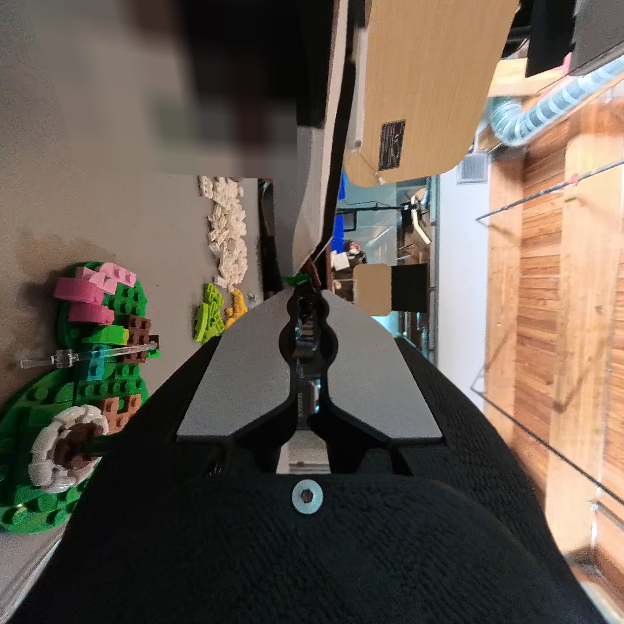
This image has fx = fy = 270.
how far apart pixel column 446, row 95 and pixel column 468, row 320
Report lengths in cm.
Approx. 403.9 centimeters.
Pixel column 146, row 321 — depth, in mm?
Approx. 145 millimeters.
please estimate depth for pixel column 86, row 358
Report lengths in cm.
Approx. 11.2 centimeters.
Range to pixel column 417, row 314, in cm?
Approx. 409.3 centimeters.
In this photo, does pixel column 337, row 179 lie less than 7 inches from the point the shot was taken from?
Yep.
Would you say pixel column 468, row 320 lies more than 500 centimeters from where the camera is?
Nope.
